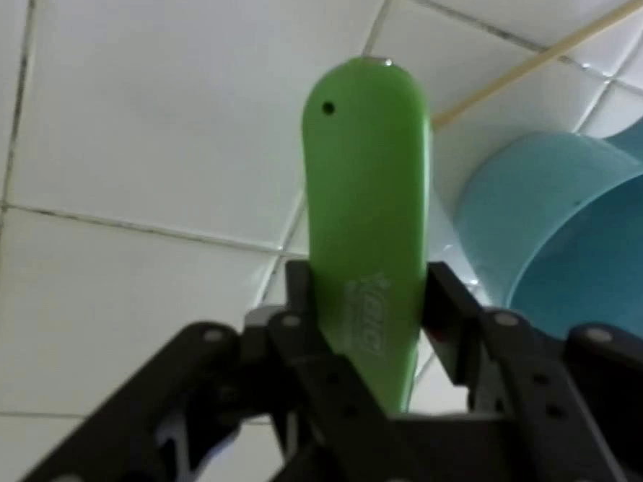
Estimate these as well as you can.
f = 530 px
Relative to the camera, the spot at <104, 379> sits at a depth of 0.25 metres.
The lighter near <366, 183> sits 0.14 metres from the camera.
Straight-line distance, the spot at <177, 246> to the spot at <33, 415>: 0.12 metres.
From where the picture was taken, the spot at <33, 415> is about 0.24 metres away.
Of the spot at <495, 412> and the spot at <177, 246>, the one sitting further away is the spot at <177, 246>.
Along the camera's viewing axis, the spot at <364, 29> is 0.19 metres out.
